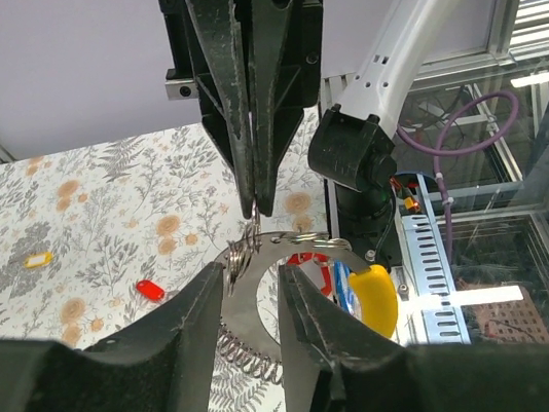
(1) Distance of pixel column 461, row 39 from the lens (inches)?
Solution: Looks like 27.3 inches.
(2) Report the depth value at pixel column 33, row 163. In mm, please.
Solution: 825 millimetres or so.
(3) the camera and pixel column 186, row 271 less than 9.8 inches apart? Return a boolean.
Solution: False
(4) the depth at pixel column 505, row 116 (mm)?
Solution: It's about 595 millimetres away.
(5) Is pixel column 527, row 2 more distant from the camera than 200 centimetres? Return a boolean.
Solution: False
